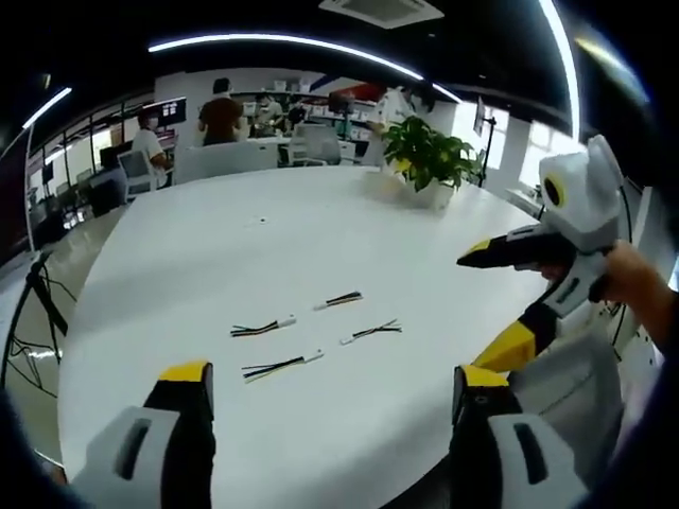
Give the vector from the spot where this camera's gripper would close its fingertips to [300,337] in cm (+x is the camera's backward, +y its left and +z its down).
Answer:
(-16.1, 4.7, 4.8)

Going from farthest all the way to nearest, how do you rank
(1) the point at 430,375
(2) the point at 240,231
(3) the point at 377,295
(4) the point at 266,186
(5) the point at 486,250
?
(4) the point at 266,186 → (2) the point at 240,231 → (3) the point at 377,295 → (1) the point at 430,375 → (5) the point at 486,250

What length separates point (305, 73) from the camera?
414.5cm

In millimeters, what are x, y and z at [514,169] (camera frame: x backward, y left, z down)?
(-3677, -4144, -2227)

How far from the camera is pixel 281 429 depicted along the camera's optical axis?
18.0 cm

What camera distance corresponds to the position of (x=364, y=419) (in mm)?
201

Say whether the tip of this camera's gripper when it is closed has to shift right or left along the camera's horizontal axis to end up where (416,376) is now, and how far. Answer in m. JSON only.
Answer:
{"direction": "right", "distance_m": 0.104}

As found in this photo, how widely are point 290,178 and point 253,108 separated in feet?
15.352

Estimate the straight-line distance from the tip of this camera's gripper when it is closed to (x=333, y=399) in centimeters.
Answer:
13.9

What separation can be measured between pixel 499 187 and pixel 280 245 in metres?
5.738

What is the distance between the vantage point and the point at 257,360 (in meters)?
0.247

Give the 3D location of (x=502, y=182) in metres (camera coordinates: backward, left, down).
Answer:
(-4.024, -3.941, -1.938)

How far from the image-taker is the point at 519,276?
1.557 ft

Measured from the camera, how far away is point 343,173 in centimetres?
110.2

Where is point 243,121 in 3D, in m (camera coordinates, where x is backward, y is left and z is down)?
(-2.116, 1.128, -1.709)

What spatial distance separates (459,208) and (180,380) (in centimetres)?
107.0

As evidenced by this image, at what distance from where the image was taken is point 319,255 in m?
0.452

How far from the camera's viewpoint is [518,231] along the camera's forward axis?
181 mm

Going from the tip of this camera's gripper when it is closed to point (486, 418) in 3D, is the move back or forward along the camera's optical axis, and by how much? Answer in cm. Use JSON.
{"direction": "back", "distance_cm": 7.1}

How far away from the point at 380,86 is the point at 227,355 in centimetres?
712.6

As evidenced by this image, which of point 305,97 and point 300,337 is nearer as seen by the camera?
point 300,337

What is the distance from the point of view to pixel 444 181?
0.698 metres

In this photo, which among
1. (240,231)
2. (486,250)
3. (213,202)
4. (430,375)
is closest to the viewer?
(486,250)

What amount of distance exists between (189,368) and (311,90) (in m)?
6.384

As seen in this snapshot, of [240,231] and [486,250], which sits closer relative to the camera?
[486,250]

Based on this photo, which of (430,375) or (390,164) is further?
(390,164)

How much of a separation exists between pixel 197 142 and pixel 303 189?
2.288 m
